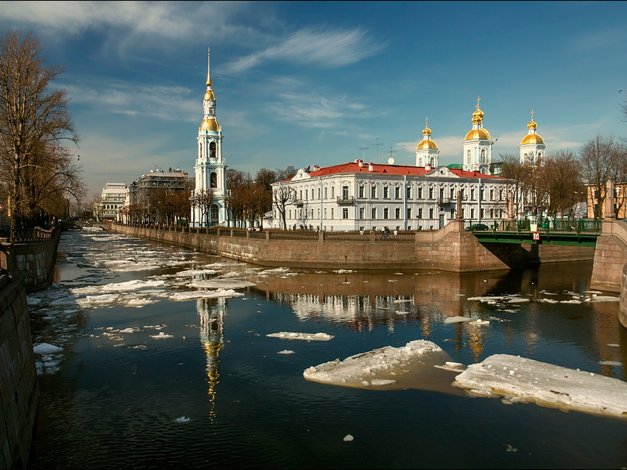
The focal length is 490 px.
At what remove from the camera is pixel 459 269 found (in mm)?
40724

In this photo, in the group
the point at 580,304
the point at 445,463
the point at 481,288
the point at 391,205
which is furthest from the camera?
the point at 391,205

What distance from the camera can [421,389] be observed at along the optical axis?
13462 mm

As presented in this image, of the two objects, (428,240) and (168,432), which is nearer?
(168,432)

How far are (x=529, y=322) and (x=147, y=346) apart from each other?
53.5 ft

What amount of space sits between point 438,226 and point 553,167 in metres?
22.0

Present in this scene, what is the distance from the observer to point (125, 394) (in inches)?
520

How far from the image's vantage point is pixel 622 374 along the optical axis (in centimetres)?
1466

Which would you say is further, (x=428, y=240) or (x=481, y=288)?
(x=428, y=240)

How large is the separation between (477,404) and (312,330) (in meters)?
9.09

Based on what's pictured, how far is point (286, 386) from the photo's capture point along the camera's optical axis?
13712mm

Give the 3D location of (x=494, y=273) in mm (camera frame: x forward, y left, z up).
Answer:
(41623, -15524, -3305)

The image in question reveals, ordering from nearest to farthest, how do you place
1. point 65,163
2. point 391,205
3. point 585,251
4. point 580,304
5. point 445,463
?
point 445,463
point 580,304
point 65,163
point 585,251
point 391,205

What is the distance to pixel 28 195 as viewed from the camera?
3583 centimetres

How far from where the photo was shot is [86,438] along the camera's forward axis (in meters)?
10.9

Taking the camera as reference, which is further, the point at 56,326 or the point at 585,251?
the point at 585,251

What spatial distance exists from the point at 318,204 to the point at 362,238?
31.8 m

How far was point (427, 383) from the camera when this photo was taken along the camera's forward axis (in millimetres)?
13915

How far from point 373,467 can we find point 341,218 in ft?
201

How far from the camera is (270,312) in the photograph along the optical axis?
79.8 ft

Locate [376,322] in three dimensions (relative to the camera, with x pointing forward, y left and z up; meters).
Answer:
(22.09, -2.86, -3.97)

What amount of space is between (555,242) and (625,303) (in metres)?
17.4

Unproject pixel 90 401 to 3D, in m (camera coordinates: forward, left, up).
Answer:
(12.75, 5.84, -4.37)
